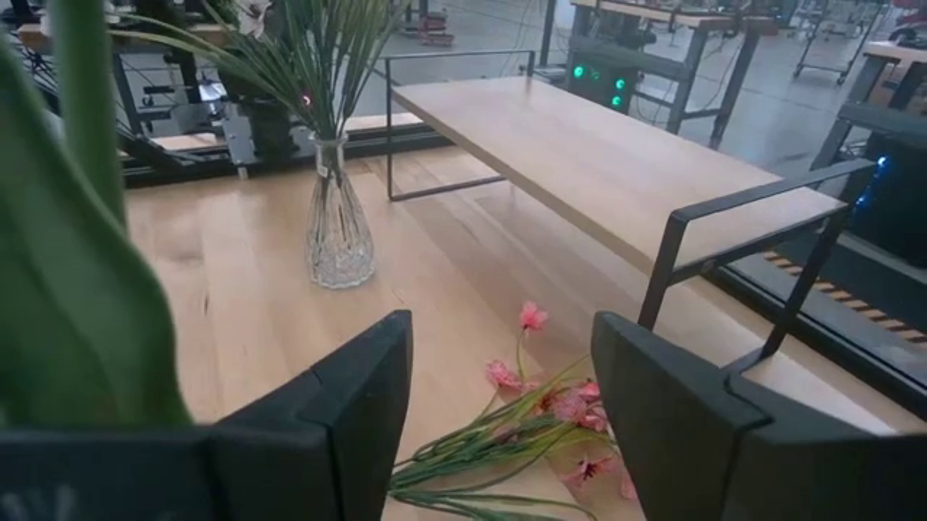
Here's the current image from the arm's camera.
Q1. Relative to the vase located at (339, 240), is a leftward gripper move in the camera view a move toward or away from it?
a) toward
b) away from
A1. a)

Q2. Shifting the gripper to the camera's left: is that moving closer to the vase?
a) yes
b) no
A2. a)

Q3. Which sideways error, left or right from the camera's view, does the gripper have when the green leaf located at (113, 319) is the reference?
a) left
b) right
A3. b)

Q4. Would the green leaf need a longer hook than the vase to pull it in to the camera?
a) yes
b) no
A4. b)

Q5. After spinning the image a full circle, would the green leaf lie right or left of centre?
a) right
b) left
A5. b)

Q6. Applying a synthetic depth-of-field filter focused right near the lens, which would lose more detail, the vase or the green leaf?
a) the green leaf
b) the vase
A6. b)

